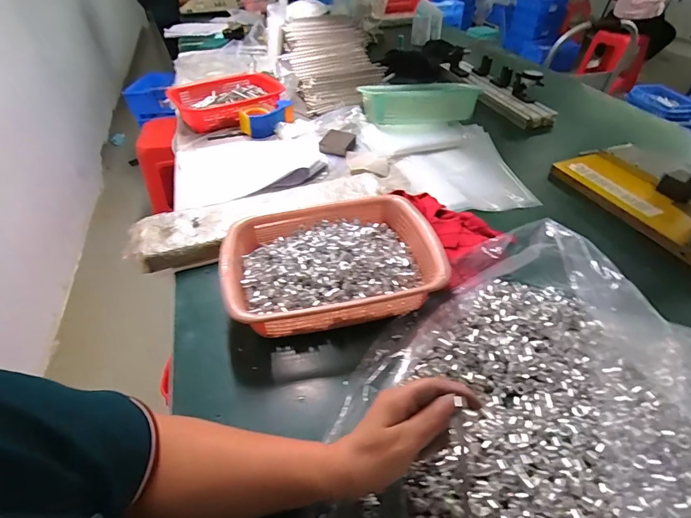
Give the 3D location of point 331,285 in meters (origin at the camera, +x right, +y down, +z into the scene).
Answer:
(-0.019, 0.036, 0.513)

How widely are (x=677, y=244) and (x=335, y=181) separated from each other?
57.8 centimetres

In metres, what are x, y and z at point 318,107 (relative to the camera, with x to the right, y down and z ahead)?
(-0.077, -0.433, 1.085)

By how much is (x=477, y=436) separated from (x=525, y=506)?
0.069 m

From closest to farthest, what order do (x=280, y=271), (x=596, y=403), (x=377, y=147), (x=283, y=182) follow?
(x=596, y=403), (x=280, y=271), (x=283, y=182), (x=377, y=147)

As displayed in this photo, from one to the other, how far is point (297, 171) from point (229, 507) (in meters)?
0.595

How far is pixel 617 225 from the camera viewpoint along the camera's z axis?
70.6cm

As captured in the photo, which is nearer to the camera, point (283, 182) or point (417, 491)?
point (417, 491)

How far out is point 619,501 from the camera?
0.346m

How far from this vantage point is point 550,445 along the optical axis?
1.259 ft

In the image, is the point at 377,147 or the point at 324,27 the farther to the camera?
the point at 324,27

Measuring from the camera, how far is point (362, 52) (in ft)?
3.841

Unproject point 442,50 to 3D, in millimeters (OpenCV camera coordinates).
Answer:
(324, -698, 1271)

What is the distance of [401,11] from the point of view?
177.6 cm

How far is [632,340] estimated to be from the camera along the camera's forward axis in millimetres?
454

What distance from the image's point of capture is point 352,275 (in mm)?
519

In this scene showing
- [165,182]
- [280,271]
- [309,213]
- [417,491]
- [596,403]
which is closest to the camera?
[417,491]

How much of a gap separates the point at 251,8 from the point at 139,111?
881mm

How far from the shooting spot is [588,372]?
44.0cm

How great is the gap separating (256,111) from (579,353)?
0.865 m

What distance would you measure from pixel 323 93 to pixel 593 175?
71.3 cm

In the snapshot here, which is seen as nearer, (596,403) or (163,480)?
(163,480)

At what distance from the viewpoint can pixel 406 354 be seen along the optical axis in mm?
460
